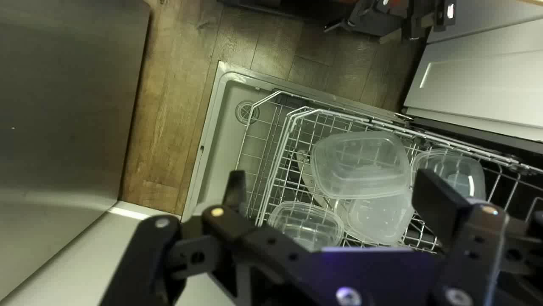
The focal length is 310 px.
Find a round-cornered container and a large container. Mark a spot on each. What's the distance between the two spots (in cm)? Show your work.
Round-cornered container: pixel (304, 221), depth: about 71.1 cm
Large container: pixel (457, 168), depth: about 69.4 cm
Difference across the image: about 36.0 cm
Depth difference = 71.1 - 69.4 = 1.7 cm
Straight-line distance = sqrt(difference across the image^2 + depth difference^2) = sqrt(36.0^2 + 1.7^2) = 36.0 cm
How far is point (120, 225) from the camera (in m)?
1.174
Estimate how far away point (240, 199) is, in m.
0.128
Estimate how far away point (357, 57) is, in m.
1.219
